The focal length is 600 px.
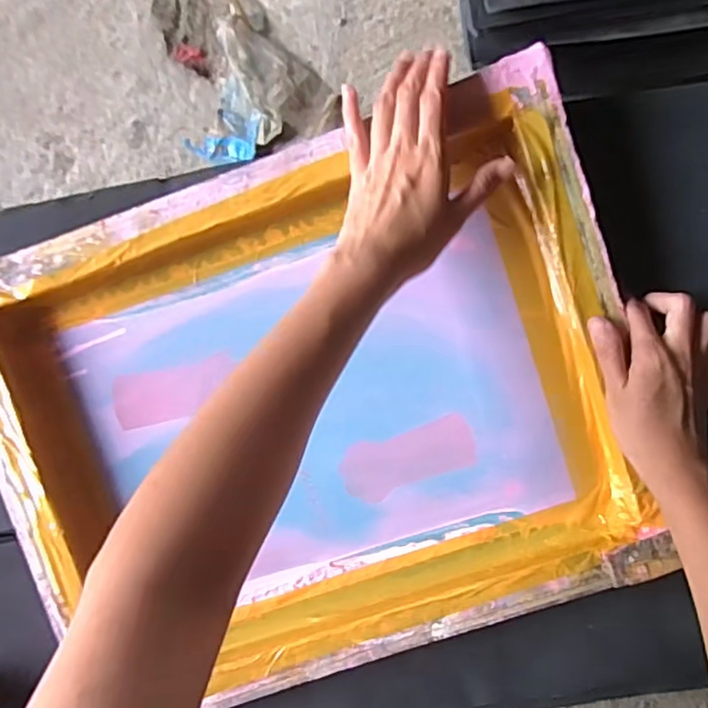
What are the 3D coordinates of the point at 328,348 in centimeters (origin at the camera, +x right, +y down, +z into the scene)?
(-1.2, 0.0, 32.1)

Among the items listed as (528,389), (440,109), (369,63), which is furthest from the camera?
(369,63)

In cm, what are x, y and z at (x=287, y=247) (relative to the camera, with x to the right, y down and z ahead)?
(-4.7, -7.5, 46.8)

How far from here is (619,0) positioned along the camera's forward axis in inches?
16.00

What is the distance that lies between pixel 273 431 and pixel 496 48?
1.039 ft

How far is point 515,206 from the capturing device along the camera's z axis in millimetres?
434

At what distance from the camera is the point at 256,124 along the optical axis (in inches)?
21.08

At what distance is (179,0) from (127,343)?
301 mm

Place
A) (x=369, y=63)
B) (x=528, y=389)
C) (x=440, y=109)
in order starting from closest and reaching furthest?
(x=440, y=109), (x=528, y=389), (x=369, y=63)

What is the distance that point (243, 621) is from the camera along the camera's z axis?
0.452 meters

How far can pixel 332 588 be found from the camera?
17.54 inches

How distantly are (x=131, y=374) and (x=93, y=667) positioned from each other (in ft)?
0.972

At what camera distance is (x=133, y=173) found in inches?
21.83

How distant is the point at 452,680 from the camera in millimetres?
427

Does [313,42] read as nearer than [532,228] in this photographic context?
No

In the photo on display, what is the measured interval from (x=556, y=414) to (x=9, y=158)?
1.661 ft

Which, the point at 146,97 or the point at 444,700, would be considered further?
the point at 146,97

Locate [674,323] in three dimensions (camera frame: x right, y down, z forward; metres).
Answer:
(0.214, -0.019, 0.387)

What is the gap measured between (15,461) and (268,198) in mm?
267

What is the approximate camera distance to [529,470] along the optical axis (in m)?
0.431

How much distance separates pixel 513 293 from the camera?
1.434ft

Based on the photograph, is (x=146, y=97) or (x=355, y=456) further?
(x=146, y=97)

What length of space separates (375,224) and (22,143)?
368mm
